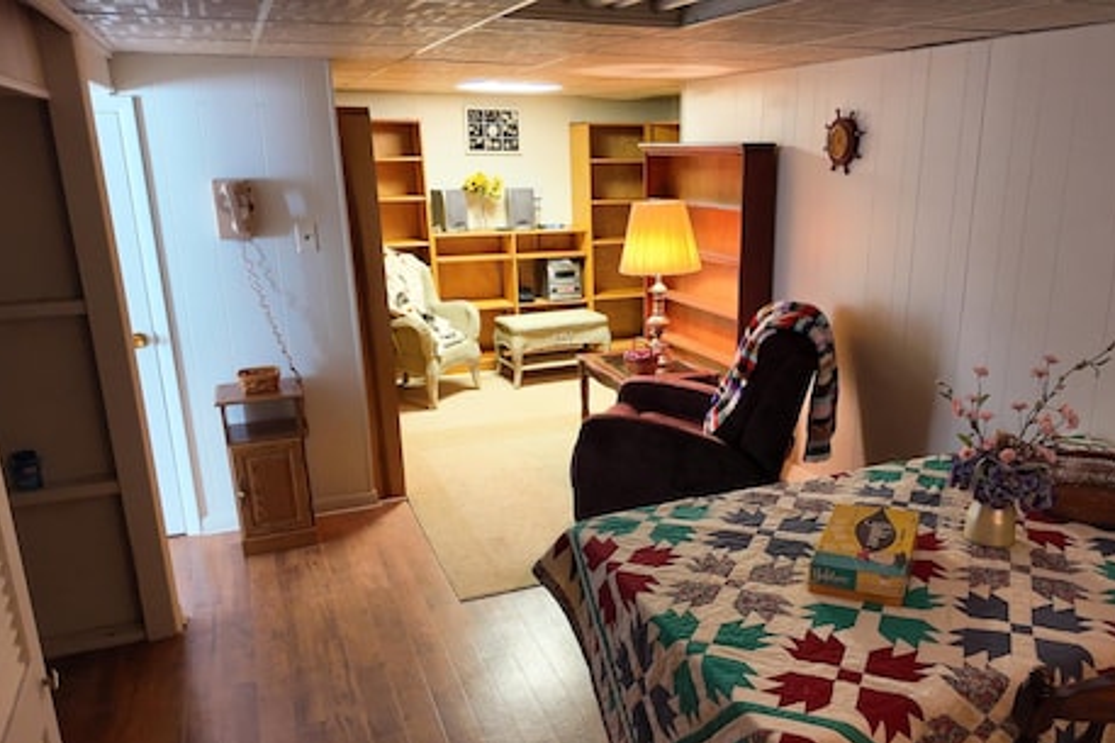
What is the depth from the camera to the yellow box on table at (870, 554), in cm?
176.1
